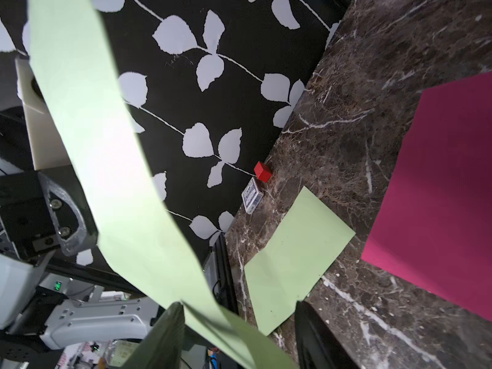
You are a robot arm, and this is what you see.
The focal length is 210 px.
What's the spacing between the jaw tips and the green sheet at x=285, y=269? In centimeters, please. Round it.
28 centimetres
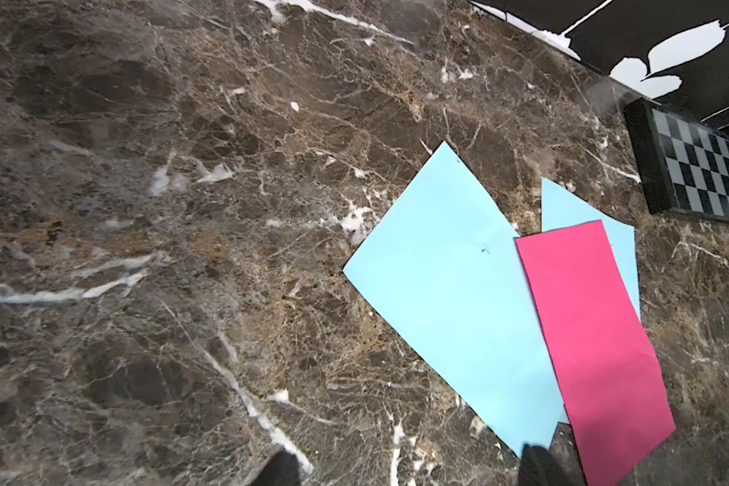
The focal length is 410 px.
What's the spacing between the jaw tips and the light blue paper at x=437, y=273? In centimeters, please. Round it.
22 centimetres
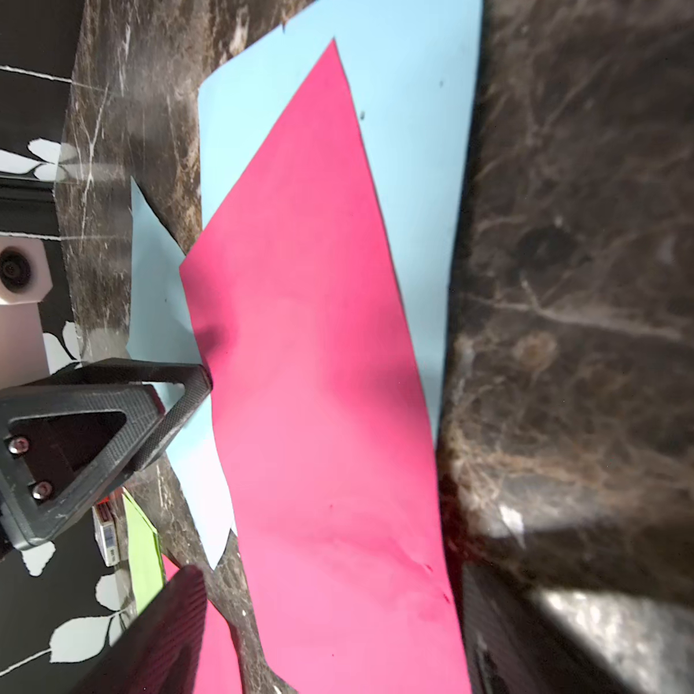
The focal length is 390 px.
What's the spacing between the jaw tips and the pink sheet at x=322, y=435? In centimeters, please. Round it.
5 centimetres
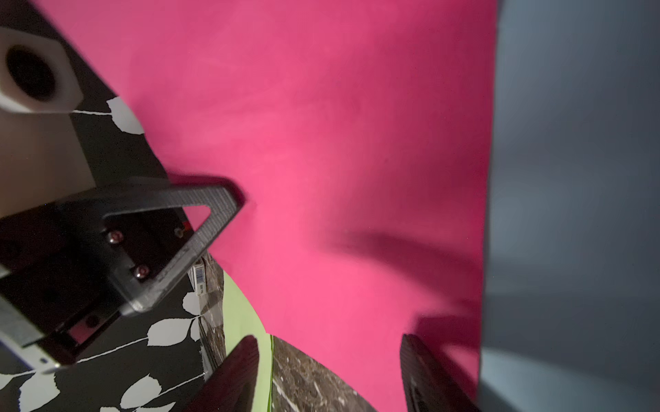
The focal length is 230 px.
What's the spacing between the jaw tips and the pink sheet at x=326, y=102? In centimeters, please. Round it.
9 centimetres
